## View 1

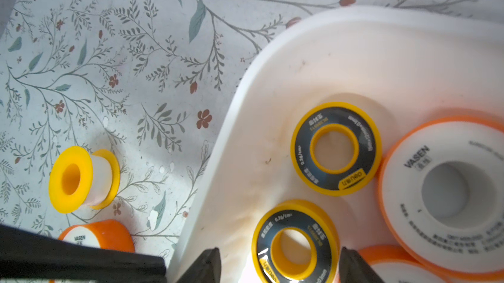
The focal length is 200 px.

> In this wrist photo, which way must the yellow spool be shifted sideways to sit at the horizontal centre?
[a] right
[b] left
b
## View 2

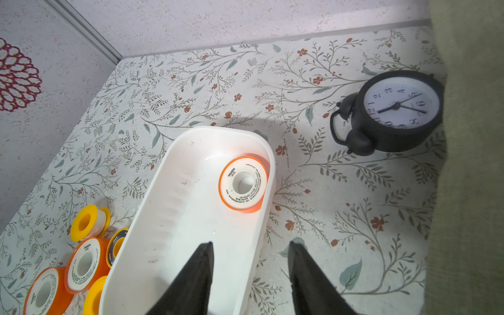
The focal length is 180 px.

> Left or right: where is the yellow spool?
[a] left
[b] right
a
